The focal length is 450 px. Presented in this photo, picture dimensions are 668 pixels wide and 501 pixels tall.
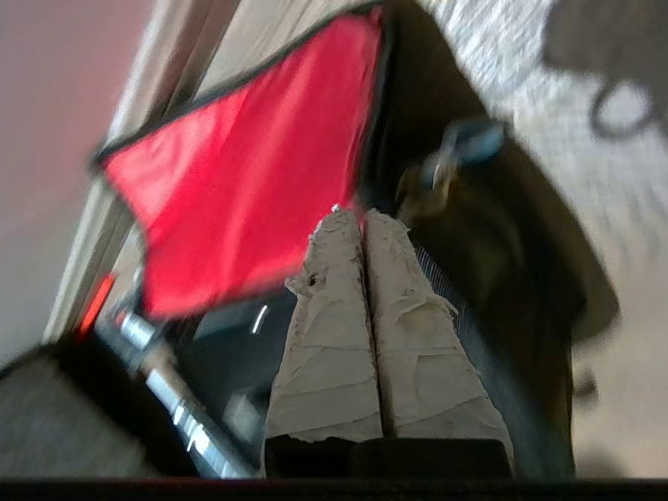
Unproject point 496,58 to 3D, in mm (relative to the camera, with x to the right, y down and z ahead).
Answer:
(110, -130, 306)

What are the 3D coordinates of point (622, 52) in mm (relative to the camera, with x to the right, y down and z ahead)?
(175, -120, 276)

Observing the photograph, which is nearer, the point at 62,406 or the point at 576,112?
the point at 576,112

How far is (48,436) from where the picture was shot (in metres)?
0.623

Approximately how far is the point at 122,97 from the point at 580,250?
38.9cm

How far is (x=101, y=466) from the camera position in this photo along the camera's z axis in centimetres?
64.2

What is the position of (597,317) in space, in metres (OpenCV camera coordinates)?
(0.208, 0.053, 0.359)

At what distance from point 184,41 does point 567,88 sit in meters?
0.289

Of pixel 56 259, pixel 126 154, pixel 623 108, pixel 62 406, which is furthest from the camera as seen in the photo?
pixel 62 406

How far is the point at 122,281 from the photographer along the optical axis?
64.1 centimetres

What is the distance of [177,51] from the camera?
363 mm

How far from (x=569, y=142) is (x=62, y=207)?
1.485ft

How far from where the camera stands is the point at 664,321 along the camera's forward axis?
0.335 metres

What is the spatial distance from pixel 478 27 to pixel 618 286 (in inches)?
8.43

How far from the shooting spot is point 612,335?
0.359 meters

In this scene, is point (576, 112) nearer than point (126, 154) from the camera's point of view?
Yes

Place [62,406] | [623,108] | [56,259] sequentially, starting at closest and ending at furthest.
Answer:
[623,108] → [56,259] → [62,406]

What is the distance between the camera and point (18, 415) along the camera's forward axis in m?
0.616

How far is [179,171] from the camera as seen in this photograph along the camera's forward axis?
1.326 feet

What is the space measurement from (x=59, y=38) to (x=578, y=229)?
37.7cm

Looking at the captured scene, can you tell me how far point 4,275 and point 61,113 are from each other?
22.3cm

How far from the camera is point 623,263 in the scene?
12.99 inches

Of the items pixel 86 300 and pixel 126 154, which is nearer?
pixel 126 154
